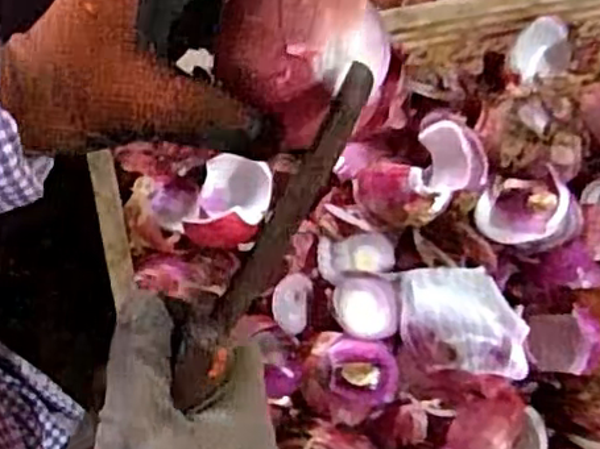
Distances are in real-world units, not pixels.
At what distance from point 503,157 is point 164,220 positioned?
0.243m

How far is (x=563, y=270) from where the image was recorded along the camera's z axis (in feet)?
1.891

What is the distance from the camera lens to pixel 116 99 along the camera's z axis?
0.289 meters

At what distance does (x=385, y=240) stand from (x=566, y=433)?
0.619ft

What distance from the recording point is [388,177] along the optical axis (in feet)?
1.737

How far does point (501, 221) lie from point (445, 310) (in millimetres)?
86

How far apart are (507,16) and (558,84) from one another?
0.095 m

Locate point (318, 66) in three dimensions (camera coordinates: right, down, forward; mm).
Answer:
(5, -58, 295)

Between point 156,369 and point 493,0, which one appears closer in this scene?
point 156,369

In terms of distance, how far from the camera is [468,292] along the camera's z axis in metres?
0.537

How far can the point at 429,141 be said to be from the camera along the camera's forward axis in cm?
58.2

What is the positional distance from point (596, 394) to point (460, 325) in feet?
0.379

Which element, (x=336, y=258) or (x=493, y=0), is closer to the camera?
(x=336, y=258)

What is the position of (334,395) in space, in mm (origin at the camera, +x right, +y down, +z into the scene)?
(19, 110, 509)

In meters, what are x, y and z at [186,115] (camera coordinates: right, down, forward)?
(-0.044, -0.042, 0.296)

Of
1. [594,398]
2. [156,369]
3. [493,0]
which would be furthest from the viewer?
[493,0]

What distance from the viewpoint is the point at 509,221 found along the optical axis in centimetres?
57.3

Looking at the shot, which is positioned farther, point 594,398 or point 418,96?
point 418,96

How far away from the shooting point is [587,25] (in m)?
0.704

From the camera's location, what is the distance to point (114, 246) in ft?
1.690

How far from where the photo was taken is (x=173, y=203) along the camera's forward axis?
572mm

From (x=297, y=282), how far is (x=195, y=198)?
106 millimetres

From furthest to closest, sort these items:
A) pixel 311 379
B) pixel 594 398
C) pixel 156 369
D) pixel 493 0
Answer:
pixel 493 0 → pixel 594 398 → pixel 311 379 → pixel 156 369
